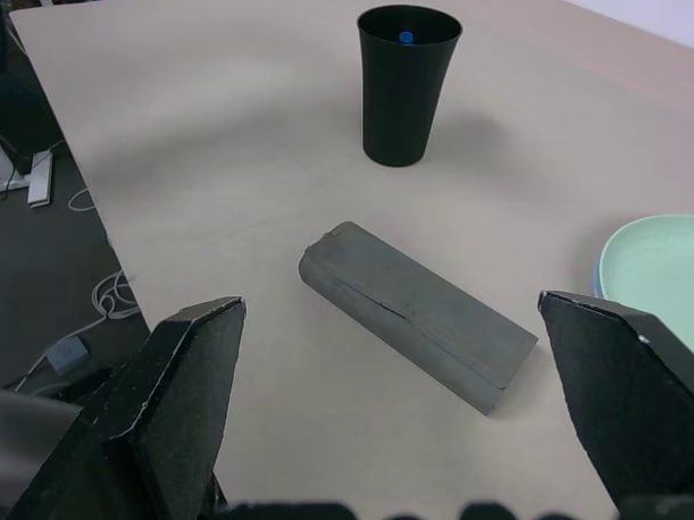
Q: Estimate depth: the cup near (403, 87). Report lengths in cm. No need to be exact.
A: I'd estimate 34 cm.
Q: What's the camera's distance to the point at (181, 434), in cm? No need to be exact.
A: It's about 7 cm away.
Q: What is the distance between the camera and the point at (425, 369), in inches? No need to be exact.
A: Somewhere near 10 in.
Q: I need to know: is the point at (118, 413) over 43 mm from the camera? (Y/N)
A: Y
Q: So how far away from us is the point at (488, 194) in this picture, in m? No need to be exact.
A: The camera is 0.36 m from the point at (488, 194).
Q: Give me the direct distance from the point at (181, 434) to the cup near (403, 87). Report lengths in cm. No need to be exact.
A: Around 32 cm, point to point.
